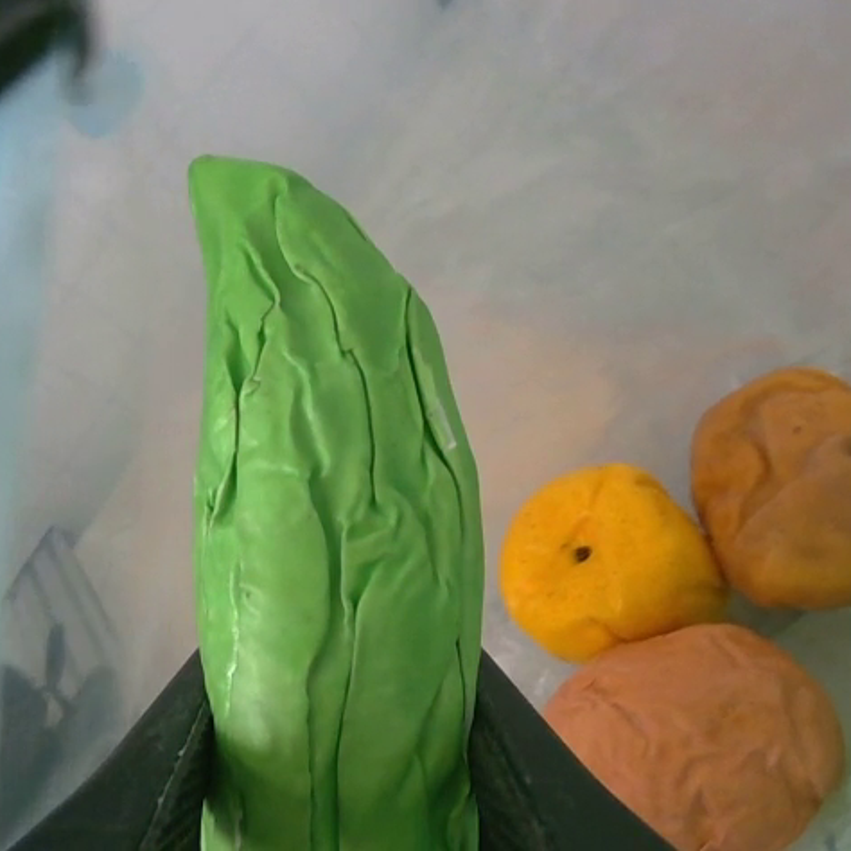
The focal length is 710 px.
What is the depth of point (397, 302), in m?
0.078
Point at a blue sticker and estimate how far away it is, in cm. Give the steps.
Position in the image: (108, 88)
Endpoints: (81, 131), (129, 59)
Apparent size = sqrt((129 - 81)^2 + (131 - 59)^2) = 87 px
Actual size ≈ 7.5 cm
Depth = focal length * actual size / apparent size = 710 * 7.5 / 87 = 61.2 cm
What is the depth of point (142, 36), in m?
0.601
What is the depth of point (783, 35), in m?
0.390
